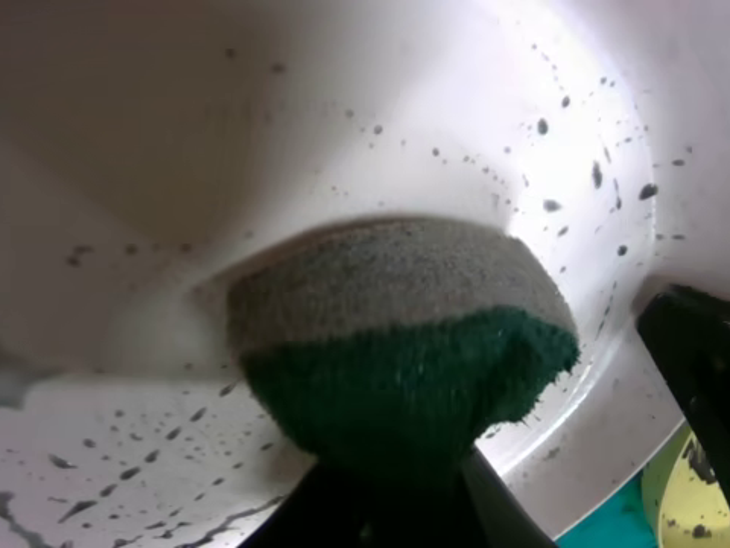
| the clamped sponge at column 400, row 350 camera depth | 7.1 cm |
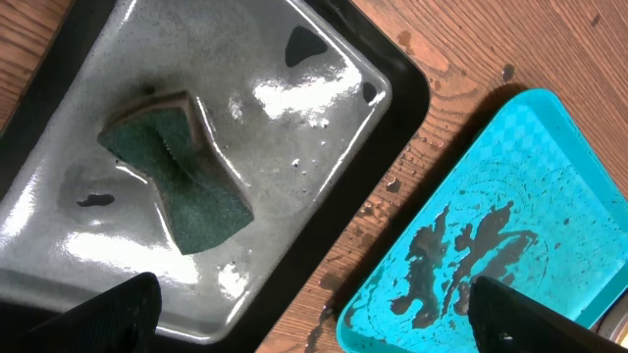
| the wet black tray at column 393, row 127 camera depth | 22.4 cm |
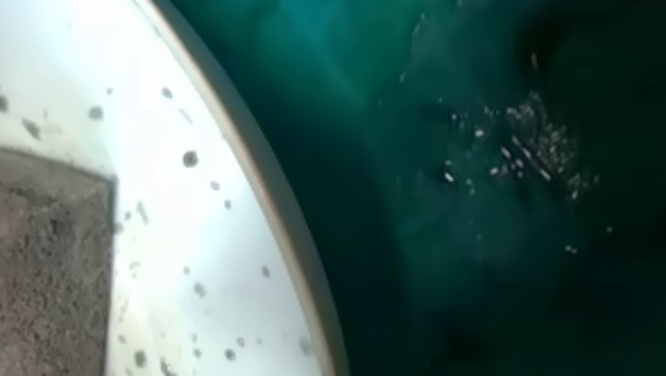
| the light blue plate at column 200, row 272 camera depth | 10.3 cm |
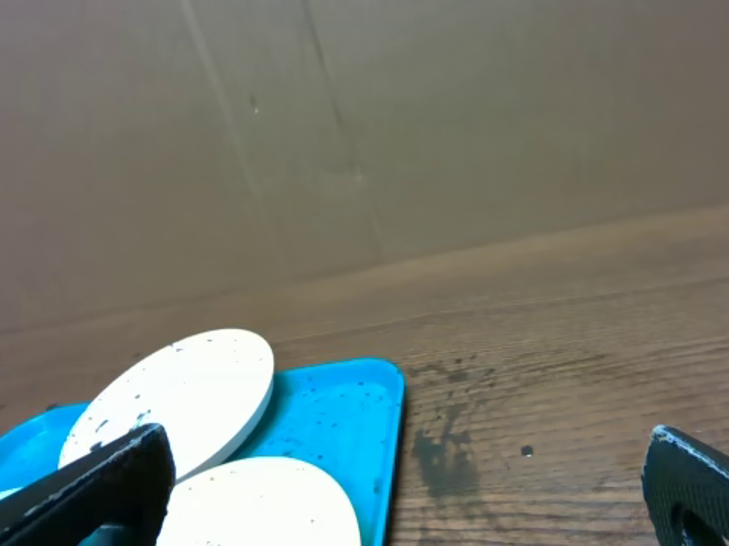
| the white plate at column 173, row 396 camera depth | 47.5 cm |
